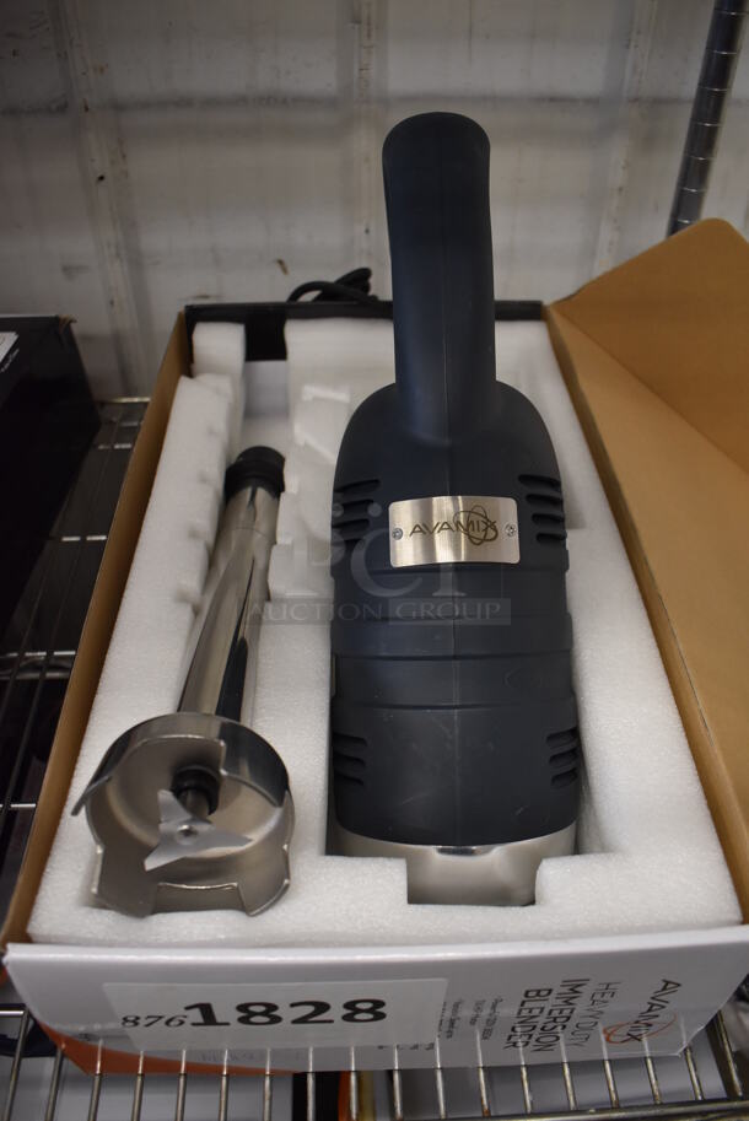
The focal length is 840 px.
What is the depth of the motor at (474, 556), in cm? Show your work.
Endpoints: (459, 113), (454, 905)
Real span ≈ 39.9 cm
Apparent span = √((459 - 454)² + (905 - 113)²) = 792 px
Distance from the camera = focal length · real span / apparent span = 840 · 39.9 / 792 = 42.3 cm
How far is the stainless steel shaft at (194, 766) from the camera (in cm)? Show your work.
Endpoints: (248, 447), (260, 914)
Real span ≈ 25.8 cm
Apparent span = √((260 - 248)² + (914 - 447)²) = 467 px
Distance from the camera = focal length · real span / apparent span = 840 · 25.8 / 467 = 46.4 cm
